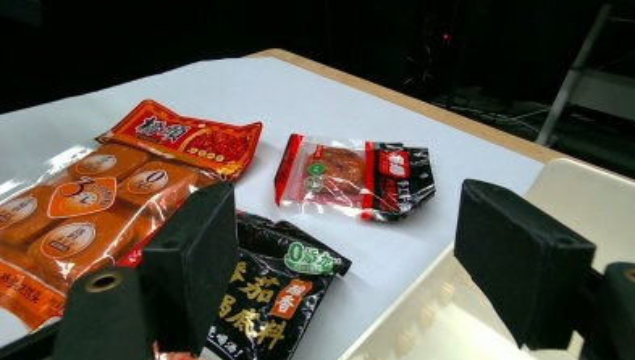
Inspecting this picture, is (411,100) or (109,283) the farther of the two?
(411,100)

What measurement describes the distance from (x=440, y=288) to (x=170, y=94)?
45.3 centimetres

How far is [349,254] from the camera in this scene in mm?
287

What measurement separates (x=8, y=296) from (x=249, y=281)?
0.170m

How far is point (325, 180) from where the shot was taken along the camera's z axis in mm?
332

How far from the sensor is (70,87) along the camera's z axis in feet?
3.593

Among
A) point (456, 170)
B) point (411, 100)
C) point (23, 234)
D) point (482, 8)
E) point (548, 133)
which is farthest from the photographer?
point (548, 133)

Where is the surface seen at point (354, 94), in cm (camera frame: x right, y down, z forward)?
(5.6, -12.8, 52.5)

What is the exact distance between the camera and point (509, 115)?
1.888m

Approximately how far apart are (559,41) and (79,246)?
2154mm

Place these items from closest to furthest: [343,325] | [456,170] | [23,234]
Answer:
[343,325] → [23,234] → [456,170]

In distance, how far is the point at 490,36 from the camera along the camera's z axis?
6.232 feet

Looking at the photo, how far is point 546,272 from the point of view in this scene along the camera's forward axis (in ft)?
0.219

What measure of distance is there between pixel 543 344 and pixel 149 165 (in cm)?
35.1

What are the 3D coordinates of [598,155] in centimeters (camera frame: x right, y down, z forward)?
(126.8, -10.9, 157.6)

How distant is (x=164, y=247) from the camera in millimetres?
64

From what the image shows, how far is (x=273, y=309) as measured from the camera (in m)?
0.223

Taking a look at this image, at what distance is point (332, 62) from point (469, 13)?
61.1 cm

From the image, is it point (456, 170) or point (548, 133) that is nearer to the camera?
point (456, 170)

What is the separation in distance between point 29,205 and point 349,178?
0.276 metres

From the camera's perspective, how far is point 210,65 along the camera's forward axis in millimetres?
607

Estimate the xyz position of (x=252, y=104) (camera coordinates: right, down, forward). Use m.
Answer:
(-0.091, -0.107, 0.495)

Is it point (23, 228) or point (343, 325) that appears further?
point (23, 228)
